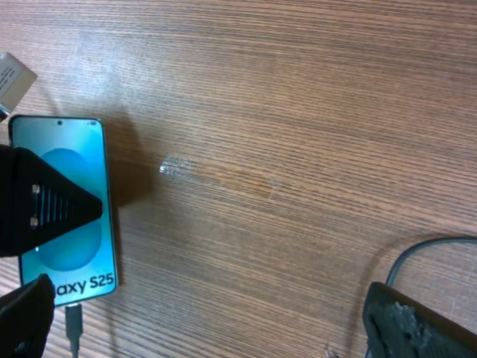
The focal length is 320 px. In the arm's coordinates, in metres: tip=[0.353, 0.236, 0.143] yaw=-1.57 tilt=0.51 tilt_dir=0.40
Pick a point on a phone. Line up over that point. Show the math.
Phone: pixel (75, 258)
Going straight down, the gripper lands at: (252, 232)
Offset right in the image ≈ -0.132 m
Offset up in the image ≈ -0.021 m
Image right, in the arm's axes = (cos(yaw), sin(yaw)) = (cos(-1.57), sin(-1.57)) = (0.001, -1.000)
Image up, in the arm's axes = (-sin(yaw), cos(yaw)) = (1.000, 0.001)
Move = offset right · image right + offset up · image up = -0.132 · (0.001, -1.000) + (-0.021) · (1.000, 0.001) = (-0.021, 0.132) m
Goal = tip + move = (0.353, 0.236) + (-0.021, 0.132) = (0.332, 0.368) m
Distance to move = √((-0.021)² + 0.132²) = 0.134 m
Already lined up (within 0.02 m)? 0.134 ≥ 0.02, so no
